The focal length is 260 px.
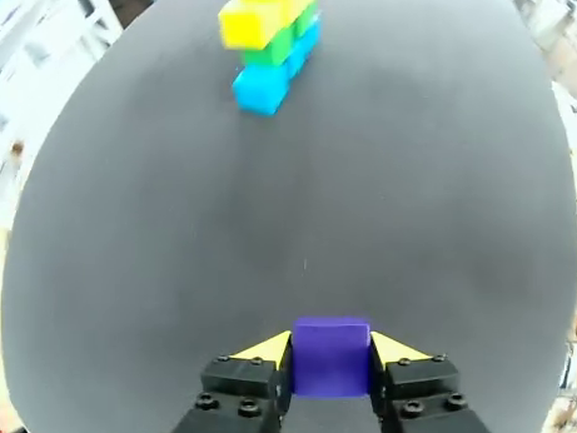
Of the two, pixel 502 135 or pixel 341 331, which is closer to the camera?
pixel 341 331

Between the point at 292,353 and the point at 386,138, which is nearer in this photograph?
the point at 292,353

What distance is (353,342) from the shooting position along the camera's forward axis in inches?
3.70

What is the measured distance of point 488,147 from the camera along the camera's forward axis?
0.18m

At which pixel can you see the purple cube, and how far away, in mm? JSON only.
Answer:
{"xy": [331, 359], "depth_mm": 92}

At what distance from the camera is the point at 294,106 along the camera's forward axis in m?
0.20

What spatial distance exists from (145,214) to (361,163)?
17.0 cm

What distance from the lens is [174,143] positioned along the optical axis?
20.4 centimetres

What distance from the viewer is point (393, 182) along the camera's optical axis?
0.18m

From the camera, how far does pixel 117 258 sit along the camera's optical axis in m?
0.18

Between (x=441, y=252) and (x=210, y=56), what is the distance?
11.15 inches

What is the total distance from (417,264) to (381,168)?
0.243 ft

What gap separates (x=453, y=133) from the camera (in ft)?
0.61

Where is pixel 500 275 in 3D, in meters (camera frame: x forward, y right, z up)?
(0.150, 0.160, -0.044)

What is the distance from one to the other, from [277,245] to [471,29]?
15.70 inches

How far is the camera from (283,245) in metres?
0.17

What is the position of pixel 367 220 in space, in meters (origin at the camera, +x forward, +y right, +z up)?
(0.172, 0.053, -0.003)

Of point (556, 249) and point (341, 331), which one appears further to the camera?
point (556, 249)
